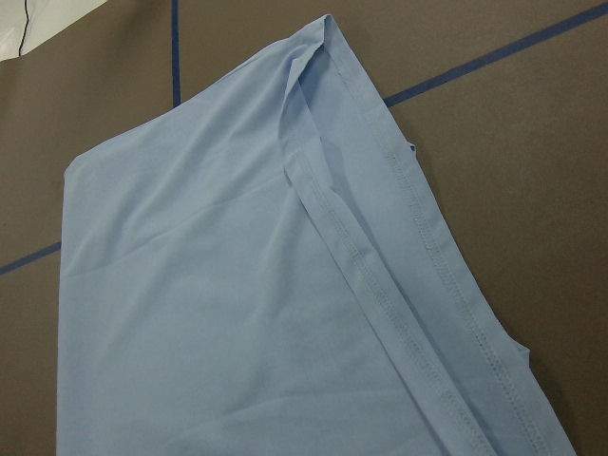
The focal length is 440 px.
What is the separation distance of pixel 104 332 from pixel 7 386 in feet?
0.40

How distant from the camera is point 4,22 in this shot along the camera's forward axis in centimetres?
109.5

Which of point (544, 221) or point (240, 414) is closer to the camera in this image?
point (544, 221)

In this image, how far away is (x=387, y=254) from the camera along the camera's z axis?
0.31 metres

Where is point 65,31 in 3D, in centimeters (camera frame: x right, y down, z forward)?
(-37.1, -30.1, 67.7)

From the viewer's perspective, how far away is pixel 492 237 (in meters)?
0.28

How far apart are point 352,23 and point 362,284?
0.26 meters

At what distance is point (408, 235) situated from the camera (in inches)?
12.03

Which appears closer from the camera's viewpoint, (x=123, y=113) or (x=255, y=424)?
(x=255, y=424)

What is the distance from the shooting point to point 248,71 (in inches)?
17.67

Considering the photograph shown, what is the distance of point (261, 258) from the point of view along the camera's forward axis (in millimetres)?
349

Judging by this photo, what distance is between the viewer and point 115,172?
0.47 metres

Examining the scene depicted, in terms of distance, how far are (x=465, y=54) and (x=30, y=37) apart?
3.383 feet

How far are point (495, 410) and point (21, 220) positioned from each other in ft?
1.75

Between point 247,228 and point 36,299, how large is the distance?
252mm

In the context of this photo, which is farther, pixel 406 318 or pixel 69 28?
pixel 69 28

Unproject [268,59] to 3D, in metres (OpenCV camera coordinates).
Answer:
(-0.037, -0.168, 0.442)

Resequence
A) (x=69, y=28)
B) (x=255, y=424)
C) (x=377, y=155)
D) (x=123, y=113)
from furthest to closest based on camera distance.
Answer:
(x=69, y=28), (x=123, y=113), (x=377, y=155), (x=255, y=424)

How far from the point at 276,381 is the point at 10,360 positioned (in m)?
0.30

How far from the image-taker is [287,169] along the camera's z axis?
36.8cm

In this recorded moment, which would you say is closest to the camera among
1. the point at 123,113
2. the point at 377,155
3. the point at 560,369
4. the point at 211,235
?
the point at 560,369

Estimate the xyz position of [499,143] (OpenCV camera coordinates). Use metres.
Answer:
(0.135, -0.057, 0.305)

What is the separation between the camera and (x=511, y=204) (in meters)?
0.28
